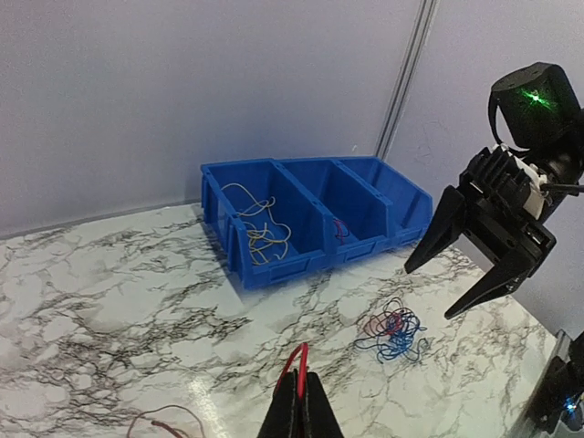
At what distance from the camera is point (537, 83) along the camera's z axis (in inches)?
7.01

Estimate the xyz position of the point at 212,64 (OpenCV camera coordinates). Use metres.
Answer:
(-0.162, -0.303, 0.513)

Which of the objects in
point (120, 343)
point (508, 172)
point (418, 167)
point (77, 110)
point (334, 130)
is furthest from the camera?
point (418, 167)

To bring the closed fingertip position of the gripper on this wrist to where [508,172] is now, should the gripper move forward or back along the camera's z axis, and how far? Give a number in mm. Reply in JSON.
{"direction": "forward", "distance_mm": 54}

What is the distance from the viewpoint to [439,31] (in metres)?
0.670

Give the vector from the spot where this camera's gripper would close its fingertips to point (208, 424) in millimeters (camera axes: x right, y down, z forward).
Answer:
(-105, 179, 203)

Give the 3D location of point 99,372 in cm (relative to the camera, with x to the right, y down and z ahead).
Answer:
(-25.2, 18.8, 30.6)

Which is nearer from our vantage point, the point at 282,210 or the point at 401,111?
the point at 282,210

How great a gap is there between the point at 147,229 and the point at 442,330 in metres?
0.575

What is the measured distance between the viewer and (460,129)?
0.703 metres

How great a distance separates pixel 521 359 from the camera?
17.48 inches

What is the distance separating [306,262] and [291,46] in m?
0.444

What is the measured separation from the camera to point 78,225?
1.648 feet

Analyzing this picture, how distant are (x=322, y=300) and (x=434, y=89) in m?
0.645

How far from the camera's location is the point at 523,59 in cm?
51.1

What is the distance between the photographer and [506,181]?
0.479 ft

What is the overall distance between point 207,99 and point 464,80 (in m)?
0.627

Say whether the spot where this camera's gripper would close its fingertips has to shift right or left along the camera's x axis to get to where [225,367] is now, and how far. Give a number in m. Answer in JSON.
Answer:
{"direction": "left", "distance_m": 0.095}

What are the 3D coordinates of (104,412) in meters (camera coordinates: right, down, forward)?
(-0.229, 0.222, 0.267)

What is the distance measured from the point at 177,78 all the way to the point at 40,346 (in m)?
0.496

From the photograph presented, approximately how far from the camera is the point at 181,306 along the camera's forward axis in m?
0.426

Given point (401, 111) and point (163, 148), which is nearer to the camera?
point (163, 148)

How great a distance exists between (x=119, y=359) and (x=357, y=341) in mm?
340

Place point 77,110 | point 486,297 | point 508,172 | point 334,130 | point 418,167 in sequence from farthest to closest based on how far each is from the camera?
point 418,167
point 334,130
point 77,110
point 486,297
point 508,172

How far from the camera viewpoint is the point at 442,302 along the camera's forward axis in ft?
1.777

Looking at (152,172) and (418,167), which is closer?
(152,172)

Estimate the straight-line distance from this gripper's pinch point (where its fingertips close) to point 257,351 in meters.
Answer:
0.330
